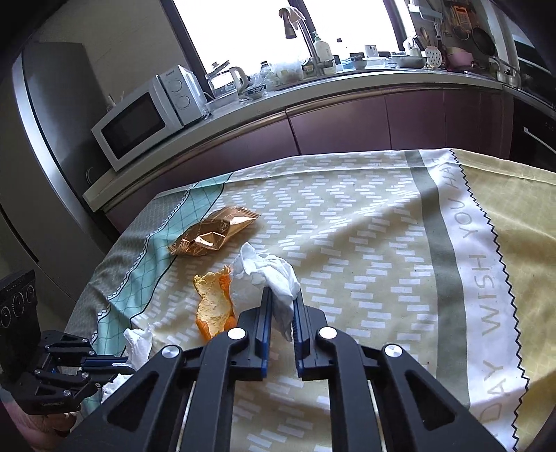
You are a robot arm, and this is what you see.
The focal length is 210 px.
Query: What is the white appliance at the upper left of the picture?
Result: It is a microwave oven.
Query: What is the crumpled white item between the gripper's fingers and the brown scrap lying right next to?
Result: It is lying right next to a piece of orange peel.
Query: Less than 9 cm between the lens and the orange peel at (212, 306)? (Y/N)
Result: N
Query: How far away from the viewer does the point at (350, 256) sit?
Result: approx. 16.5 cm
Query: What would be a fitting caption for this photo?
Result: A robot gripper reaches over scraps on a patterned tablecloth in a kitchen.
